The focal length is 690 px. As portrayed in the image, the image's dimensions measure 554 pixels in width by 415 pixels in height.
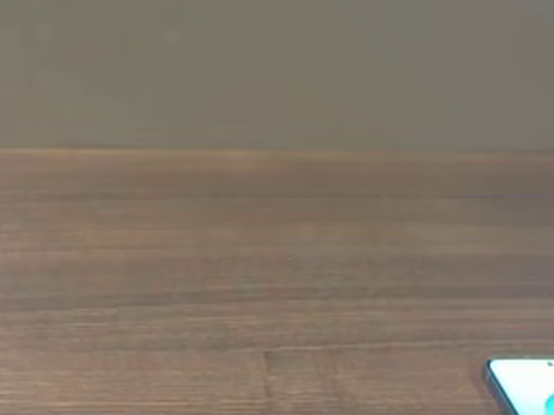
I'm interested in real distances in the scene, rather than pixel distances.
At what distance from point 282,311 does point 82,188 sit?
0.698 ft

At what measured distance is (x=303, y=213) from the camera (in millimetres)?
541

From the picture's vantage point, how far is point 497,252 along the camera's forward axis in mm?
518

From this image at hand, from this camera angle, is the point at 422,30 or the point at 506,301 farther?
the point at 422,30

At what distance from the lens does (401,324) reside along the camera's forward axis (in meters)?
0.428

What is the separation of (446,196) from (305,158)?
123 mm

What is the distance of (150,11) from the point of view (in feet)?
1.869

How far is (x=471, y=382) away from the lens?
0.389 metres

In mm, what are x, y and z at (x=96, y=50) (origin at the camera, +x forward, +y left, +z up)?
(576, 153, 134)

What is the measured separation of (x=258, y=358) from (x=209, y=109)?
0.973 ft

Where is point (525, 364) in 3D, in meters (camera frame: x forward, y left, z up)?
(0.397, -0.131, -0.085)

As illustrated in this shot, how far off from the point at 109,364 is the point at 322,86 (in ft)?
1.158

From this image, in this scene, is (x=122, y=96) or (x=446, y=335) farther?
(x=122, y=96)

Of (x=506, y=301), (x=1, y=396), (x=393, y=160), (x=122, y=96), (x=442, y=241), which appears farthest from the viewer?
(x=393, y=160)

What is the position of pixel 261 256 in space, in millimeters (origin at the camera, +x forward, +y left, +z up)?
(480, 13, -34)

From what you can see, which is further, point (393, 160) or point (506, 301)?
point (393, 160)

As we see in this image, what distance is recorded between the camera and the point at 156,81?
599 millimetres

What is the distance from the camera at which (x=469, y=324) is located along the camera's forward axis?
0.437m

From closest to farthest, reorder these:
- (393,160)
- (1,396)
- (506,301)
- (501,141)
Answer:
(1,396) < (506,301) < (393,160) < (501,141)

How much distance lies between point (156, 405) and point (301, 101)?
0.360 m

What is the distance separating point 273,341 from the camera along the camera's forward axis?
398mm

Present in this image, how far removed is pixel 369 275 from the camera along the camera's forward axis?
0.473 meters

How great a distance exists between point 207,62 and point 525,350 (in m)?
0.339
